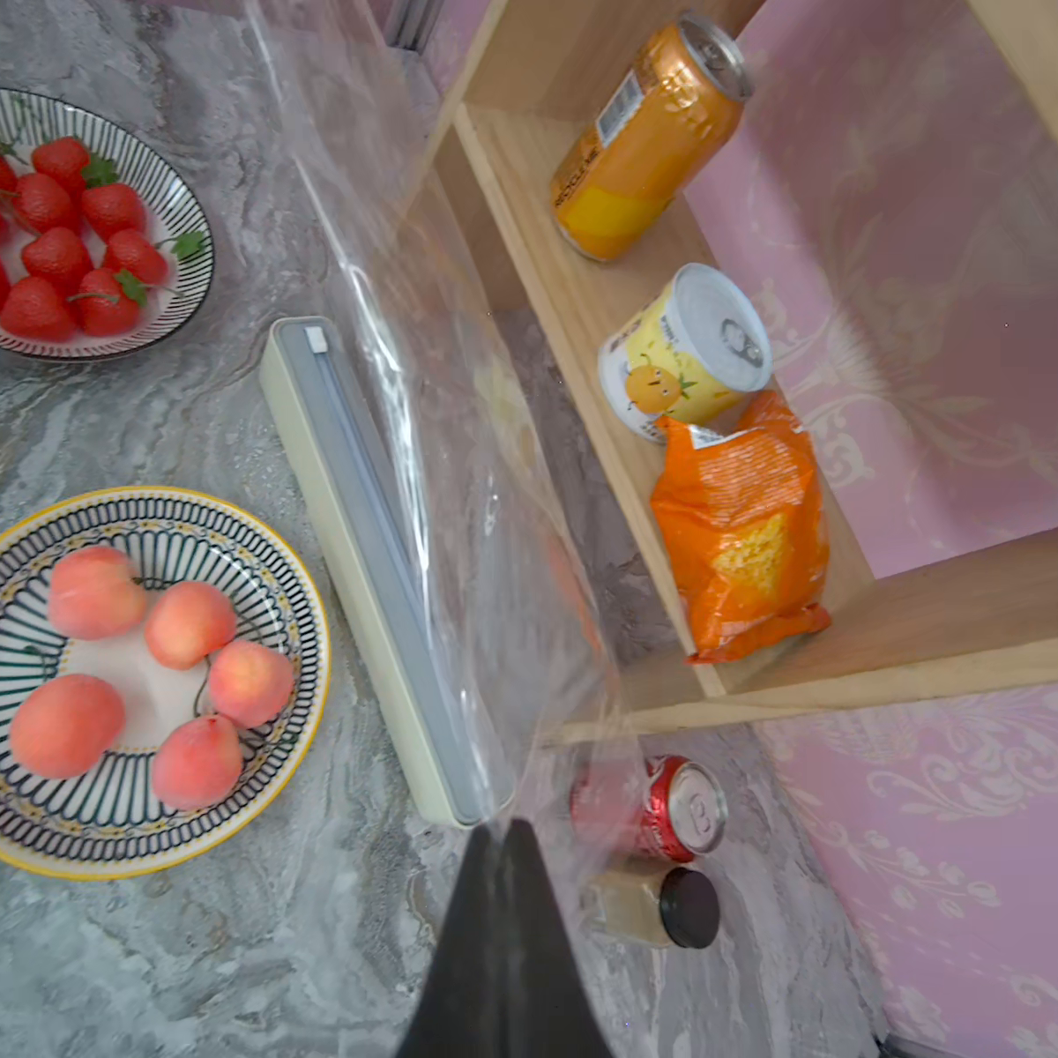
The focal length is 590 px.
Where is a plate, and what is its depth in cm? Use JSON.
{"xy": [66, 828], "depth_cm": 31.5}
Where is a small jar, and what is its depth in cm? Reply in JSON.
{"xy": [648, 901], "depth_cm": 40.0}
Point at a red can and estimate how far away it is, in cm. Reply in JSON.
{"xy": [678, 824], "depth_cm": 39.9}
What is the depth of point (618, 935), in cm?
42.7
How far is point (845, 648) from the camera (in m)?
0.308
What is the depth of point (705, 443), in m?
0.294
